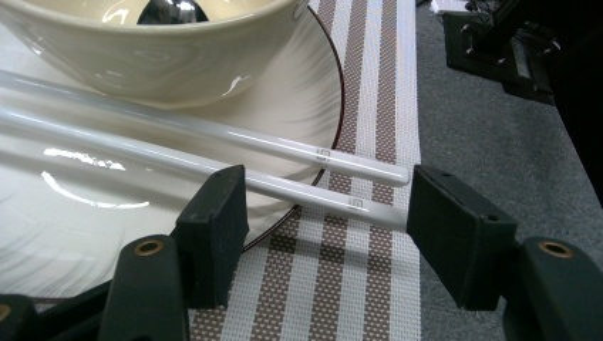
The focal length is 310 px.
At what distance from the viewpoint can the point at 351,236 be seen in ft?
0.468

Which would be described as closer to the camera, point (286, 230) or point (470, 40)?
point (286, 230)

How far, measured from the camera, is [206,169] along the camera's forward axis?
0.123m

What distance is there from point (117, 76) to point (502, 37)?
1.425 metres

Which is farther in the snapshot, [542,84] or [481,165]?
[542,84]

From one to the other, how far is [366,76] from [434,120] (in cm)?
90.9

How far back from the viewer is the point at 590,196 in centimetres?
99.2

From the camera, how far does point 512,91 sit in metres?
1.140

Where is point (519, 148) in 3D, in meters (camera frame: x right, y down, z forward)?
(0.737, -0.076, 1.027)

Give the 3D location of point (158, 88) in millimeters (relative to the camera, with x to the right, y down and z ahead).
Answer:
(-48, -28, 103)

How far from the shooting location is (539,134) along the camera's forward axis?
1.077 meters

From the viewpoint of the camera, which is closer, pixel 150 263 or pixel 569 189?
pixel 150 263

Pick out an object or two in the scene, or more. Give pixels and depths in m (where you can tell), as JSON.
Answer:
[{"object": "chopstick", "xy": [214, 166]}, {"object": "striped placemat", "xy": [356, 270], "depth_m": 0.136}]

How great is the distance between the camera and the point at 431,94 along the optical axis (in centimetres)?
104.7

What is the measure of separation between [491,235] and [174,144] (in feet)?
0.407

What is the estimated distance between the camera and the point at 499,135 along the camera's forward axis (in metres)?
1.032

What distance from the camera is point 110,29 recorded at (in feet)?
0.248

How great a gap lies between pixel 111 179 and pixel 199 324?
0.224 feet
